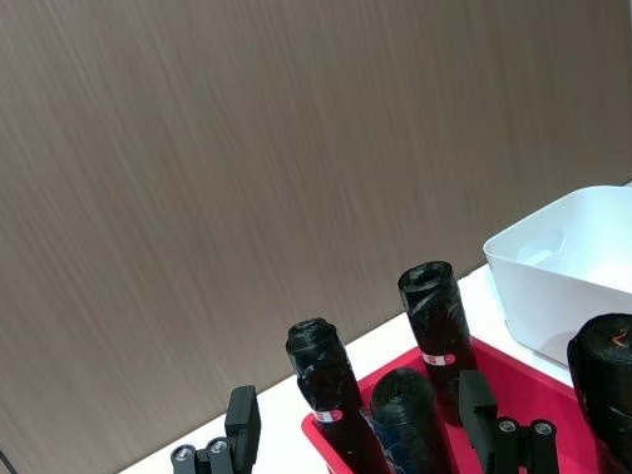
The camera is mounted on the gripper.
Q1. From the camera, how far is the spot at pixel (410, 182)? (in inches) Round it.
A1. Approximately 25 in.

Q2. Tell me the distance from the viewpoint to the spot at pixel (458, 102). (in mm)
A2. Close to 648 mm.

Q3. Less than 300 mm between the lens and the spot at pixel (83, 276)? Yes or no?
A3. No.

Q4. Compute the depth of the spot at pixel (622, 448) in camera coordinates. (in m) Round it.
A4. I'd say 0.26 m.

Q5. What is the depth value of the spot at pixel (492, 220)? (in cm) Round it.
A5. About 71 cm from the camera.

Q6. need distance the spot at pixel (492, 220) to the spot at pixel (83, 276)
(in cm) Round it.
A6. I get 53 cm.

